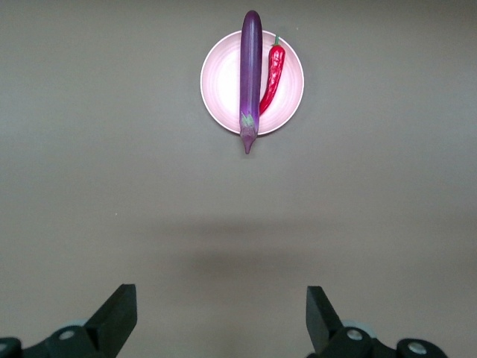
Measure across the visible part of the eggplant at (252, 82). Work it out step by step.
Physical span ≈ 3.6 cm
Opposite edges: (240, 82), (260, 82)
Span in pixels = 260 - 240 = 20 px
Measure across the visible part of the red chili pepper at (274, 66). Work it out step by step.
Physical span ≈ 11.7 cm
Opposite edges: (267, 107), (279, 44)
Span in pixels = sqrt((279 - 267)^2 + (107 - 44)^2) = 64 px
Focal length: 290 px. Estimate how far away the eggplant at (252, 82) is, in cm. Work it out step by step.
Distance = focal length * physical span / span in pixels = 290 * 3.6 / 20 = 52.2 cm
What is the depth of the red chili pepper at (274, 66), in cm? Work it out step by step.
Distance = focal length * physical span / span in pixels = 290 * 11.7 / 64 = 53.0 cm
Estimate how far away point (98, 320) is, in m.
0.12
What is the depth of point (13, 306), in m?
0.62
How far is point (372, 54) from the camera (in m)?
0.57
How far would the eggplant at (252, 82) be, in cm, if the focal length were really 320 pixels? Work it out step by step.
Distance = focal length * physical span / span in pixels = 320 * 3.6 / 20 = 57.6 cm
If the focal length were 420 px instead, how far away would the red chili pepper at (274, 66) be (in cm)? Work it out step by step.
Distance = focal length * physical span / span in pixels = 420 * 11.7 / 64 = 76.8 cm
